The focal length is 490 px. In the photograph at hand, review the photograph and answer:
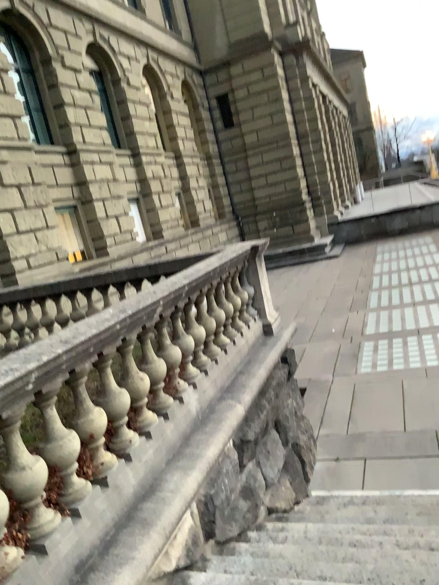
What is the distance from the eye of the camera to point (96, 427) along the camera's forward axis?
2742 millimetres

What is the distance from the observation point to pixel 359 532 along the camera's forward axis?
348cm

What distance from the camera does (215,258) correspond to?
4594 millimetres

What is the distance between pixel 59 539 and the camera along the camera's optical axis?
2.29m

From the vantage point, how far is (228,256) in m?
4.75

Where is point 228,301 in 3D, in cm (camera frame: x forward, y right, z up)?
(488, 10, -16)

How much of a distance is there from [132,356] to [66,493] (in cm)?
96

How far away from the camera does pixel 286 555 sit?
3135mm

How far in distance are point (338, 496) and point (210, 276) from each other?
2.48m

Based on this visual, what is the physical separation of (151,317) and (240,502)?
1565mm

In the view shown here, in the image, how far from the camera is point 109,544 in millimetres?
2477

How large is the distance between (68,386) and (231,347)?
2.33 meters

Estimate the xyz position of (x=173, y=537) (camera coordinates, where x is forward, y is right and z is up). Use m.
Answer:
(2.75, -0.25, -1.42)

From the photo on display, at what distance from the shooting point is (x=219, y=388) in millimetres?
4152

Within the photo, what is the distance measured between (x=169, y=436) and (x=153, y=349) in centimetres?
60

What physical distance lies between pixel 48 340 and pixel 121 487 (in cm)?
96

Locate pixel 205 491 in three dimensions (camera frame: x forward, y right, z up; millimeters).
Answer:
(3242, -84, -1372)

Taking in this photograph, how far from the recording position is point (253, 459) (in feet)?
13.2
